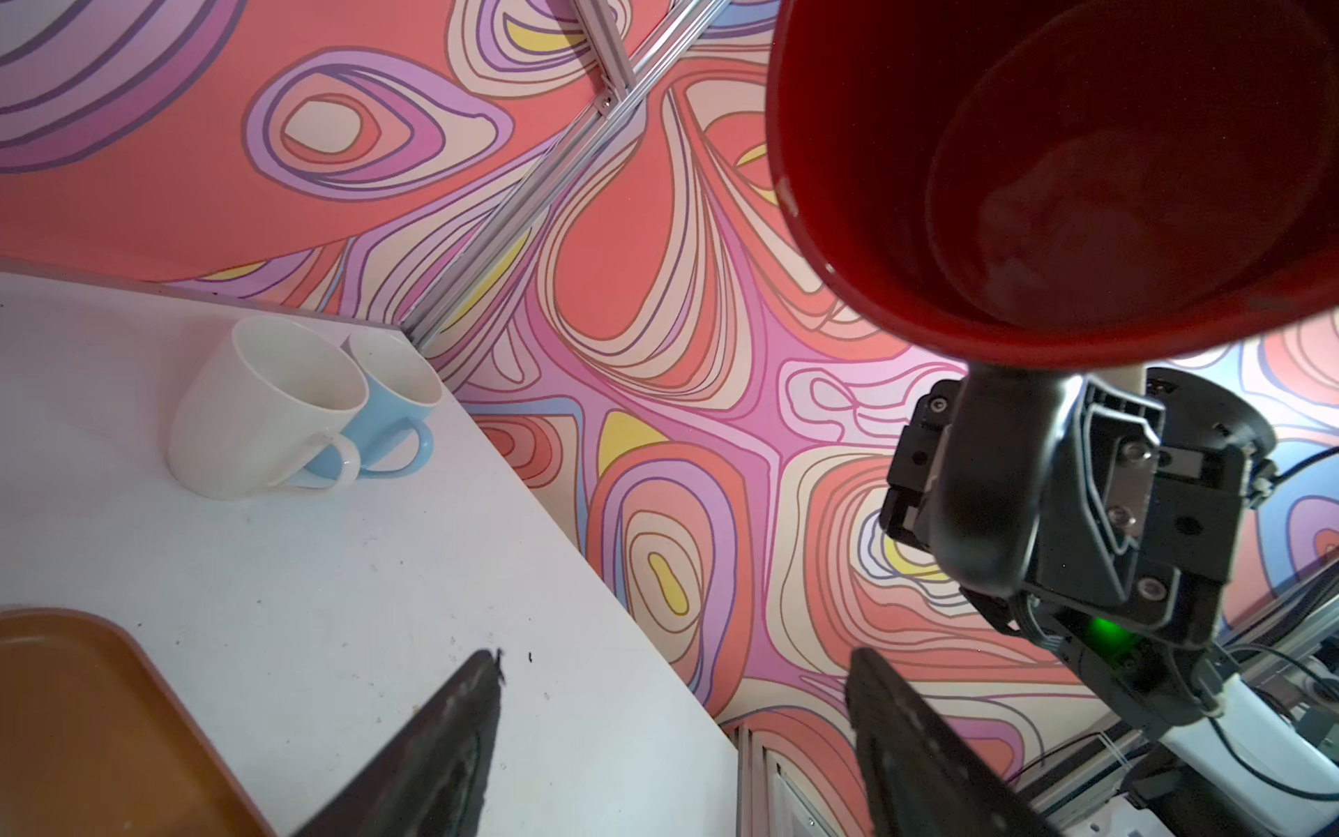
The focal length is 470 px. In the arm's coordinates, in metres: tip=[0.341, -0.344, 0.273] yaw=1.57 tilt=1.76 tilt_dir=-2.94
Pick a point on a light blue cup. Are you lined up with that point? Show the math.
Light blue cup: at (392, 405)
Where the gripper would land if it went straight down: (669, 682)
Gap right in the image ≈ -0.152 m
Gap up in the image ≈ 0.282 m
Image right, in the arm's axes = (cos(yaw), sin(yaw)) = (cos(1.57), sin(1.57)) = (0.001, 1.000)
Image up, in the arm's axes = (-sin(yaw), cos(yaw)) = (-1.000, 0.001)
Move = gap right × image right + gap up × image up = -0.152 × (0.001, 1.000) + 0.282 × (-1.000, 0.001) = (-0.282, -0.152) m
New position = tip + move = (0.341, -0.344) + (-0.282, -0.152) = (0.059, -0.496) m
Length of the move = √((-0.282)² + (-0.152)²) = 0.320 m
Lined up (within 0.02 m)? 0.320 ≥ 0.02, so no
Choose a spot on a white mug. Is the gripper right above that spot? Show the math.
White mug: at (272, 399)
Where the gripper would land if it went straight down: (669, 682)
Gap right in the image ≈ -0.180 m
Gap up in the image ≈ 0.196 m
Image right, in the arm's axes = (cos(yaw), sin(yaw)) = (cos(1.57), sin(1.57)) = (0.001, 1.000)
Image up, in the arm's axes = (-sin(yaw), cos(yaw)) = (-1.000, 0.001)
Move = gap right × image right + gap up × image up = -0.180 × (0.001, 1.000) + 0.196 × (-1.000, 0.001) = (-0.196, -0.180) m
New position = tip + move = (0.341, -0.344) + (-0.196, -0.180) = (0.145, -0.524) m
Length of the move = √((-0.196)² + (-0.180)²) = 0.266 m
Lined up (within 0.02 m)? 0.266 ≥ 0.02, so no
